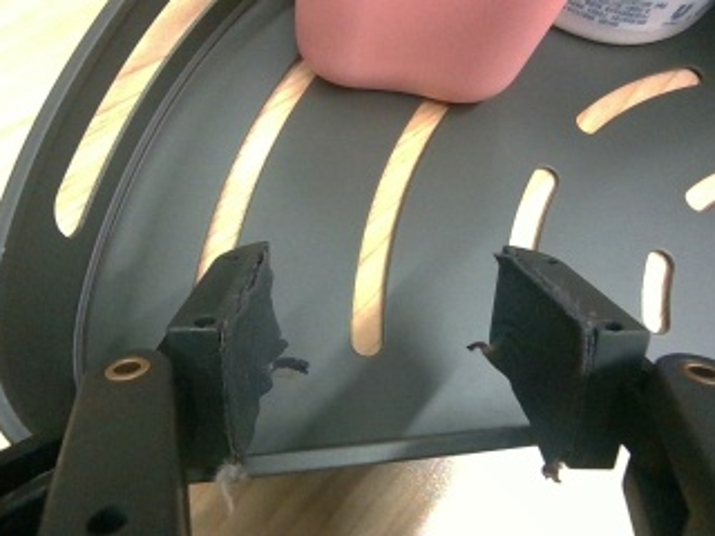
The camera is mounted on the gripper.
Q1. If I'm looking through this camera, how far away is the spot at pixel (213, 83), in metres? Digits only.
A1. 0.141

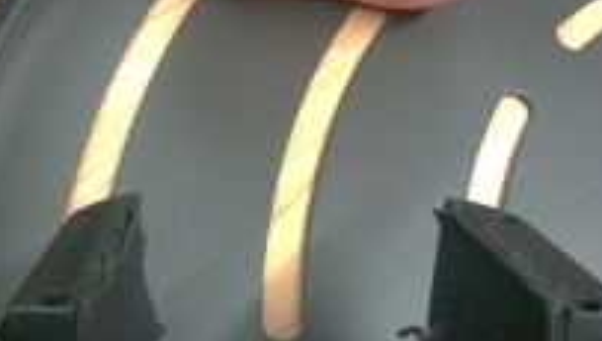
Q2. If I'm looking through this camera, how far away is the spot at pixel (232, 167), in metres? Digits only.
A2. 0.134

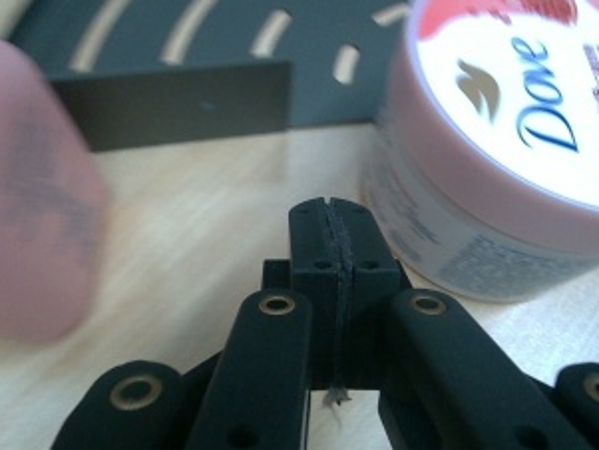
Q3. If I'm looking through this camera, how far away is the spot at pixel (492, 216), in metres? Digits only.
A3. 0.112

